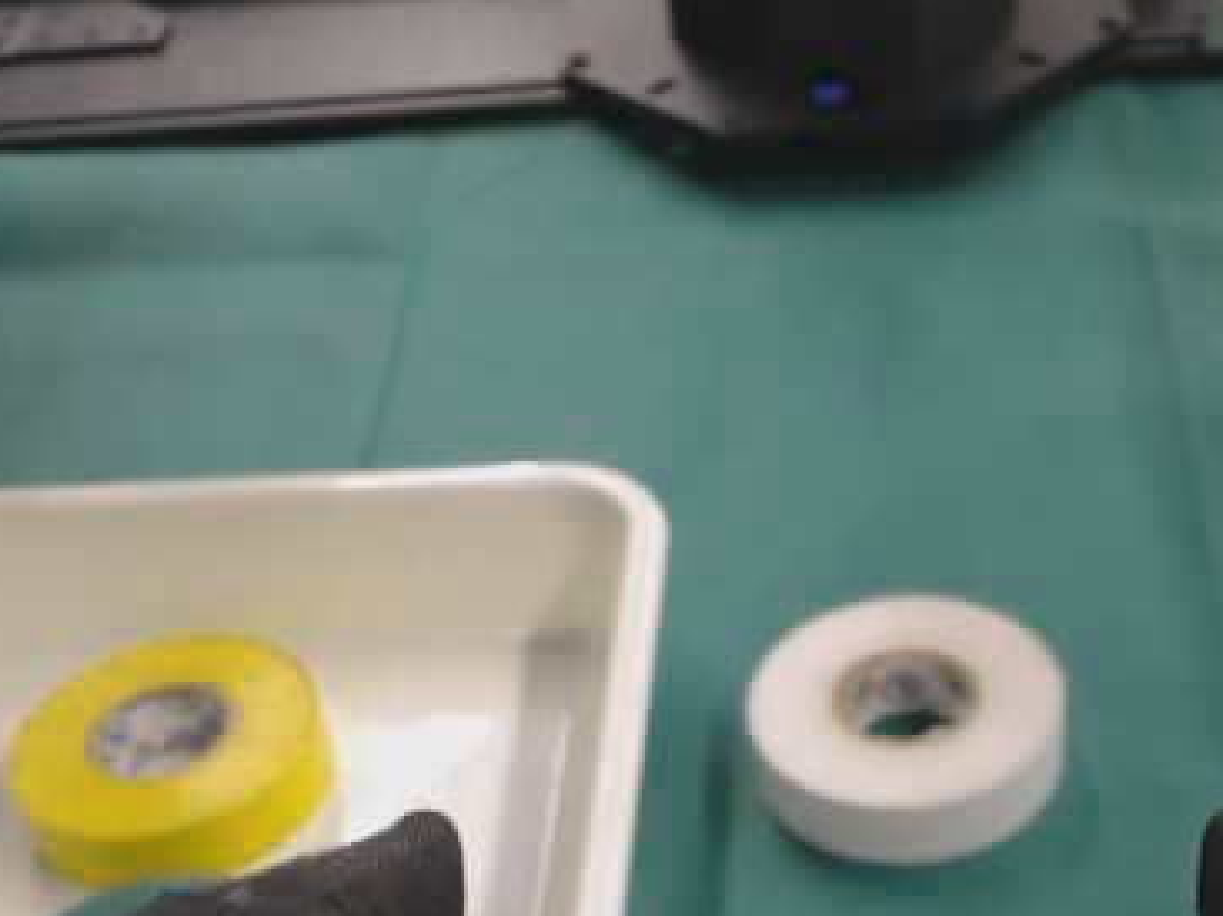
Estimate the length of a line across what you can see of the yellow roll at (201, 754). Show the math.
Actual size ≈ 7.5 cm
Endpoints: (10, 779), (325, 739)
Size in pixels = √((325 - 10)² + (779 - 739)²) = 318 px
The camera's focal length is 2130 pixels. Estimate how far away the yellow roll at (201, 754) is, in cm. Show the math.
Distance = focal length · actual size / size in pixels = 2130 · 7.5 / 318 = 50.2 cm
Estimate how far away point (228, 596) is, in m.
0.567
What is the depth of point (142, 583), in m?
0.566
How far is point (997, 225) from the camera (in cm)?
70.4
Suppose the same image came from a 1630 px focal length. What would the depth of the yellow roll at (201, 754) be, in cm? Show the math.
Distance = focal length · actual size / size in pixels = 1630 · 7.5 / 318 = 38.4 cm
